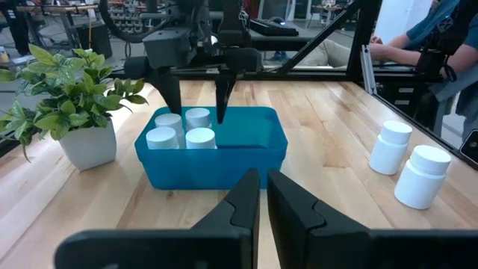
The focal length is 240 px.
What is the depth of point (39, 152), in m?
0.391
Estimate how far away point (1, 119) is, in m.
0.294
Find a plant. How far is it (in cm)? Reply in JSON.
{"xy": [77, 104], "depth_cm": 29.4}
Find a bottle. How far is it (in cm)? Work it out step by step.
Position in the image: (390, 146)
Edges: (380, 172), (400, 122)
Apparent size = √((400 − 380)² + (172 − 122)²) = 54 px
Real size ≈ 7.7 cm
Depth = focal length × real size / apparent size = 240 × 7.7 / 54 = 34.2 cm
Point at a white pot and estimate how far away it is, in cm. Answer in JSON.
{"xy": [88, 144], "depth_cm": 33.0}
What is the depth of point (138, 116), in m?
0.515
